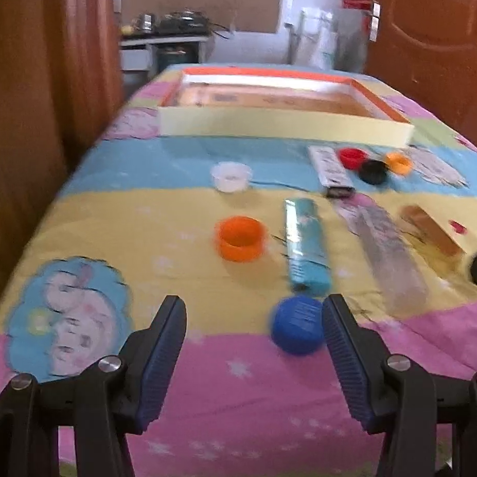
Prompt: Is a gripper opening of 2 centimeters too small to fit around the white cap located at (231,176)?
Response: yes

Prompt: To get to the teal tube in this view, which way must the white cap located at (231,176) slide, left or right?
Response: right

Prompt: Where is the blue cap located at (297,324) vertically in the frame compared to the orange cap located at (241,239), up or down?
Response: down

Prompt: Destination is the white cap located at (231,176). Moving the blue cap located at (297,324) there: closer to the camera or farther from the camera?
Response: farther

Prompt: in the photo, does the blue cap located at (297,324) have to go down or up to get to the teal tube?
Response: up

